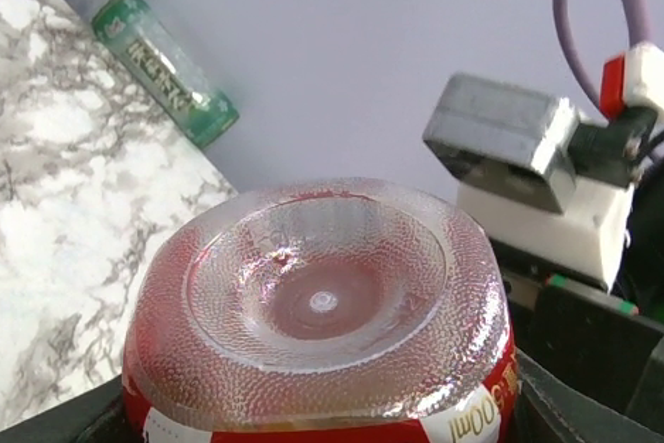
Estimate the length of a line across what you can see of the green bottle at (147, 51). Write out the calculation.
Real size ≈ 6.0 cm
Edge pixels: (129, 69), (169, 32)
Size in pixels = sqrt((169 - 129)^2 + (69 - 32)^2) = 54 px
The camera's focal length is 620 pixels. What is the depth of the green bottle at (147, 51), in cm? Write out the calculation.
Depth = focal length * real size / size in pixels = 620 * 6.0 / 54 = 68.9 cm
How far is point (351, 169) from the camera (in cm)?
76.5
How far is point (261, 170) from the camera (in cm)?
77.9
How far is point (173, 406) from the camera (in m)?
0.09
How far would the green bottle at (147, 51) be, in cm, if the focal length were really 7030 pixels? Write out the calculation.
Depth = focal length * real size / size in pixels = 7030 * 6.0 / 54 = 781.1 cm
